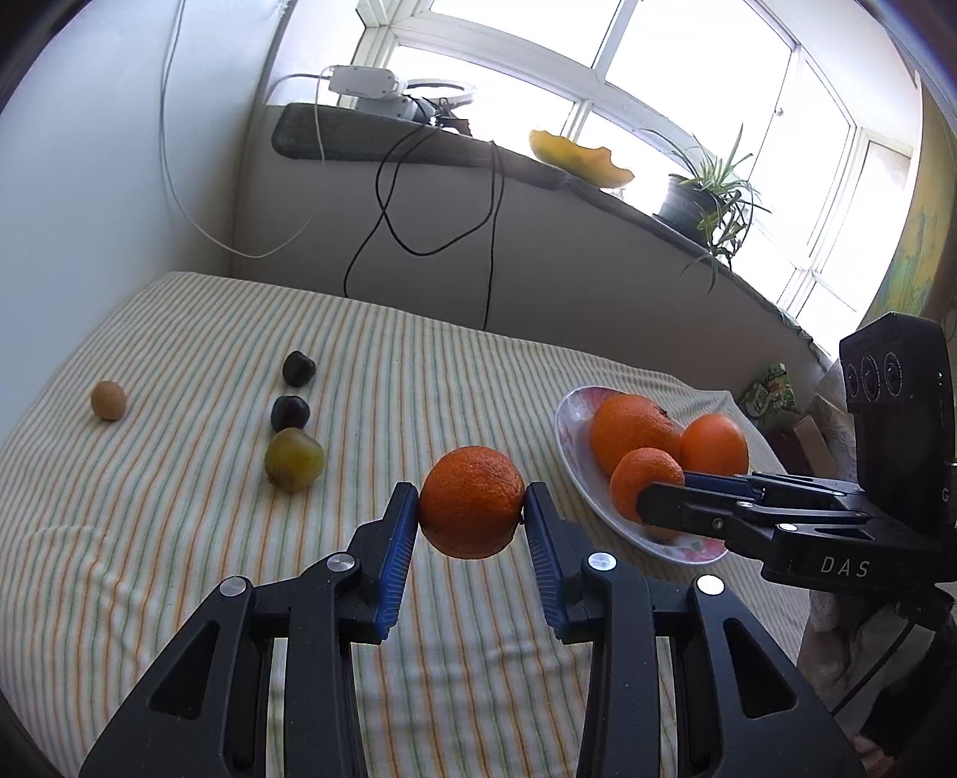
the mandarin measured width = 32mm.
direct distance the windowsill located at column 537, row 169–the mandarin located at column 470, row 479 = 488mm.
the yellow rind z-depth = 438mm.
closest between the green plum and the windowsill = The green plum.
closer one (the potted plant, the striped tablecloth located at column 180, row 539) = The striped tablecloth.
